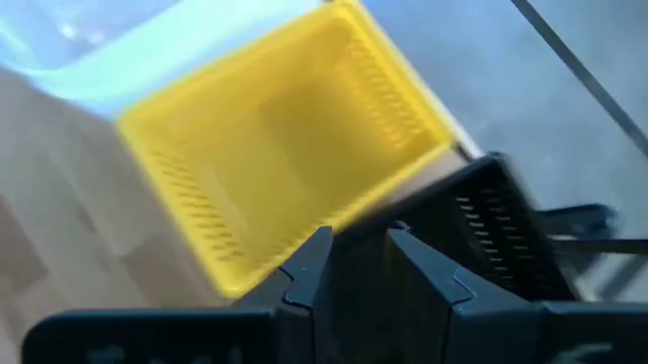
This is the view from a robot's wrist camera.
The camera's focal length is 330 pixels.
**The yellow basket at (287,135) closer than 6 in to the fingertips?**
no

